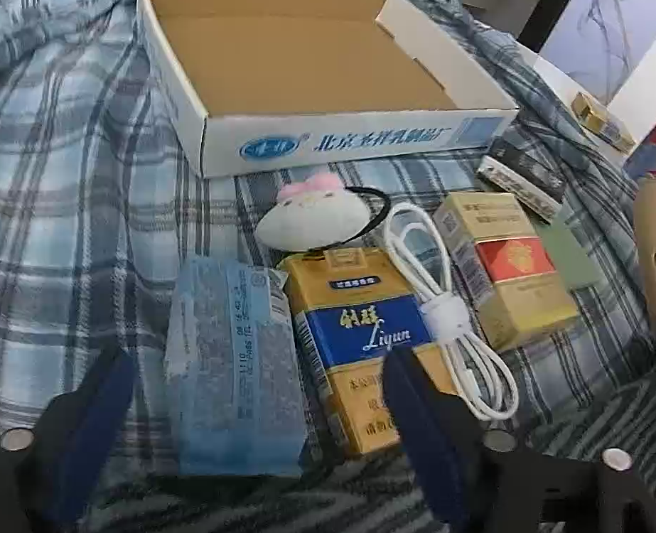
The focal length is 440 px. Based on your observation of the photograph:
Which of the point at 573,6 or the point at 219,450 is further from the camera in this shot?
the point at 573,6

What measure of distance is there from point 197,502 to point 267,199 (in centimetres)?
15.2

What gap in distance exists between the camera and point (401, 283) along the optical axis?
0.20 metres

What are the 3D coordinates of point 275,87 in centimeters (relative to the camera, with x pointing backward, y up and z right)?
(-27.1, 11.8, -3.3)

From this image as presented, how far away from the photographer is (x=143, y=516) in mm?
97

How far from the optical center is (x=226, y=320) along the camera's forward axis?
14.2 centimetres

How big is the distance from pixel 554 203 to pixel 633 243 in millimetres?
109

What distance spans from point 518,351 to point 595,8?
202.3 centimetres

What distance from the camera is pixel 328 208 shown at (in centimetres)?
17.4

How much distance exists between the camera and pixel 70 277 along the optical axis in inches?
6.32

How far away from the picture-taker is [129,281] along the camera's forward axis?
0.516 ft

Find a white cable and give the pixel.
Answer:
[442, 305]

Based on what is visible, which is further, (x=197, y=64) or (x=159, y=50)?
(x=197, y=64)

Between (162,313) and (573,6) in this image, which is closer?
(162,313)

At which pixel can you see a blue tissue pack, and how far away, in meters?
[229, 363], 0.134 meters

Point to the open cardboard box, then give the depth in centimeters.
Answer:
[329,138], 22.3 centimeters

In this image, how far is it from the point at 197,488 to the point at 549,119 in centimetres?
37.5

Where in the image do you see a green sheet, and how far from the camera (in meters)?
[567, 248], 0.275 meters

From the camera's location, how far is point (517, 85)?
34.8cm

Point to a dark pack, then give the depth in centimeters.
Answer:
(521,175), 26.7 centimeters

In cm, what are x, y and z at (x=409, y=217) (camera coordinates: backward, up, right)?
(-23.4, 2.6, 4.5)

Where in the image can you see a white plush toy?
(315, 213)

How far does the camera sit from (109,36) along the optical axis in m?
0.26
